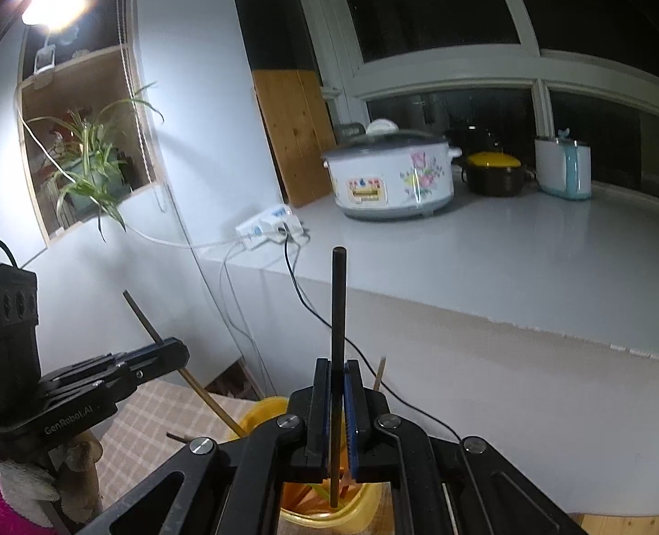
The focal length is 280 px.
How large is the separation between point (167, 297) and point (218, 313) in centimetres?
14.4

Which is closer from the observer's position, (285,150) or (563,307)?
(563,307)

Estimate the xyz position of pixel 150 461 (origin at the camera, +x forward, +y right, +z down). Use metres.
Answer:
(0.324, -0.317, 0.329)

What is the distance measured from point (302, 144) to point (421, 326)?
67.4cm

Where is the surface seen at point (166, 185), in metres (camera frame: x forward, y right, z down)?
(0.517, -0.351, -0.184)

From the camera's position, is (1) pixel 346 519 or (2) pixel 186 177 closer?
(1) pixel 346 519

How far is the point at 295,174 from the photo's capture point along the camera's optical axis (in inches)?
30.32

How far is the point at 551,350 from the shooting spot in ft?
0.633

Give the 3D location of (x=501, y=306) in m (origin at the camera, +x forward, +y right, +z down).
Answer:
(0.240, 0.171, 0.035)

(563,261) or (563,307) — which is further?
(563,261)

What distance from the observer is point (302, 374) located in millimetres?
532

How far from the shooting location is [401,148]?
0.429 m

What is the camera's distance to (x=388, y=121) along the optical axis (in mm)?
526

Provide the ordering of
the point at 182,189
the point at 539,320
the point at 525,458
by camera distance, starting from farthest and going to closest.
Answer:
the point at 182,189, the point at 525,458, the point at 539,320

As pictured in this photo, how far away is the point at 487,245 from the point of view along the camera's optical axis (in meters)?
0.357

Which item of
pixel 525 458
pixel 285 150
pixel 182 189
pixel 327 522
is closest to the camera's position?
pixel 327 522

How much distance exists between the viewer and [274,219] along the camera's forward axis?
1.689 feet

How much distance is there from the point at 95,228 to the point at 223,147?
35.3 cm

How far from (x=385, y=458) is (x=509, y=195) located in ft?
2.199

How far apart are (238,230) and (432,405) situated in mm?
452

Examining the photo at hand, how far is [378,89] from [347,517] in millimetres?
1095

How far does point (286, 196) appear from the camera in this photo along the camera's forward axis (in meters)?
0.772

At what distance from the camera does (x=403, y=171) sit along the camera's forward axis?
44.6 centimetres
